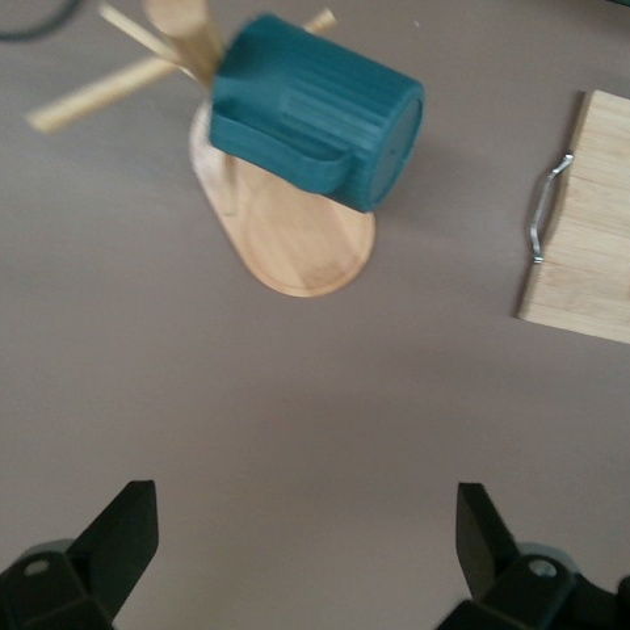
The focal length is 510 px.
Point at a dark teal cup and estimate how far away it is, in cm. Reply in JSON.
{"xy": [310, 110], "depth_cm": 25.0}
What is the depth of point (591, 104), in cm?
49.9
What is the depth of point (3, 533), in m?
0.554
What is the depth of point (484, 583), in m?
0.121
